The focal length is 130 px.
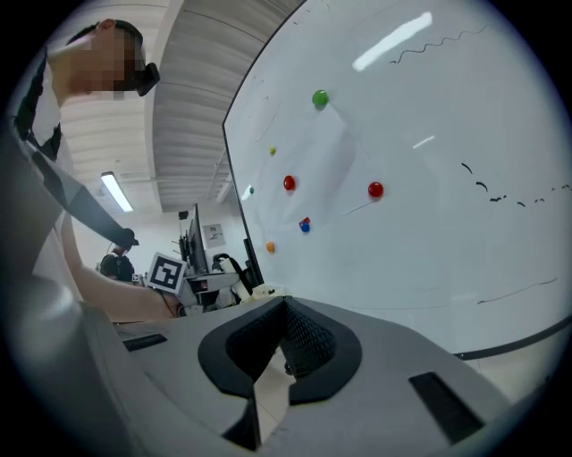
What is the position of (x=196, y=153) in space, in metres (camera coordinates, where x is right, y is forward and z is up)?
(-1.445, 1.778, 1.211)

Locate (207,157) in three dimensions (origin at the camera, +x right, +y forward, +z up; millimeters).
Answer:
(-1338, 1976, 1211)

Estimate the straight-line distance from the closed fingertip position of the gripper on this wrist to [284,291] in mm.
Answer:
262

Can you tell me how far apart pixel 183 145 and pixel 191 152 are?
18.2 cm

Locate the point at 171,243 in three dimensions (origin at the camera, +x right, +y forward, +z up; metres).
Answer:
(-2.316, 2.236, -0.315)

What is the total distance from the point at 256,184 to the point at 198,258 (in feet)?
3.551

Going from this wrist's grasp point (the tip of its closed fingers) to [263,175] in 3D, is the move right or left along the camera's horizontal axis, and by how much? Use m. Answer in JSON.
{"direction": "left", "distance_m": 0.054}

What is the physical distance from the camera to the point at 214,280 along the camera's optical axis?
0.824 ft

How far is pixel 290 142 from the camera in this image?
0.262 m

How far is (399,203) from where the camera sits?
0.140m

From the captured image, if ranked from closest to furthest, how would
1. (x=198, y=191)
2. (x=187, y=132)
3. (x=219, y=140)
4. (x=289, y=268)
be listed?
(x=289, y=268) → (x=187, y=132) → (x=219, y=140) → (x=198, y=191)

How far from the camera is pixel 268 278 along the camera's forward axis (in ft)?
1.304

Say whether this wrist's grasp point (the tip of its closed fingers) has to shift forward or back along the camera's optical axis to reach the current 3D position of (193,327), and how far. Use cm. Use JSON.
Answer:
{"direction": "back", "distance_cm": 5.1}

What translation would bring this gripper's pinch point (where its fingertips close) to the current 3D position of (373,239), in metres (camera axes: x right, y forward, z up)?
(0.133, 0.067, 0.036)

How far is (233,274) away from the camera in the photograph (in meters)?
0.284

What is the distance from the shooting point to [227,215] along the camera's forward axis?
10.680 feet

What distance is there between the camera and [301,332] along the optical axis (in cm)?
7.8

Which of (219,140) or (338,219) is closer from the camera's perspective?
(338,219)

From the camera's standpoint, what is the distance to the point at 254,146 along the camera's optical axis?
1.203 ft

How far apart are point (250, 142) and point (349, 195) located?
0.356 meters

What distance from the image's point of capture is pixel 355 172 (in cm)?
17.7

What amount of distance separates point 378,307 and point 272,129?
0.436 meters

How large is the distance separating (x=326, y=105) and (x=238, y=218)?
11.435 feet

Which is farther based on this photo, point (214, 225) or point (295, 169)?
point (214, 225)

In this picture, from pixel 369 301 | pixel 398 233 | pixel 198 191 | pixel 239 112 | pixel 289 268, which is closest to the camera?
pixel 398 233

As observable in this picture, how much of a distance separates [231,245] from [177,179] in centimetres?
180.7

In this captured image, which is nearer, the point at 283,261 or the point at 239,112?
the point at 283,261
